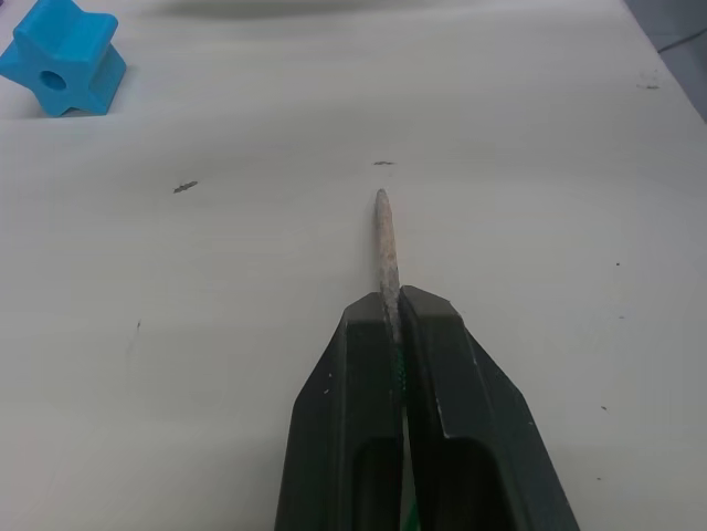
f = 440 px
depth of the spot at pixel (93, 29) relative to the spot at pixel (425, 252), how much more
(in mm) No need to be exact.
32 mm.
Guess how far the spot at pixel (204, 455) is from the lens. (in mm) No need to be exact.
90 mm.
Tell me how far into the scene the spot at pixel (451, 308) sits, measured from the camera. (in mm) No need to be exact.
83 mm.
Which has the larger depth value, the spot at pixel (445, 256) or the spot at pixel (75, 20)?
The spot at pixel (75, 20).
what is distance of the spot at pixel (418, 333) to the camera
(in mm) No need to be exact.
75 mm.
Please compute the straight-line distance between the spot at pixel (93, 29) and the spot at pixel (445, 256). (in mm) No need to be exact.
141 mm.
Next, the distance between the spot at pixel (418, 333) and the spot at pixel (75, 20). (in mm) No need to be exact.
161 mm.
distance from the spot at pixel (451, 308) to the spot at pixel (425, 252)? (in mm) No need to be exact.
34 mm.
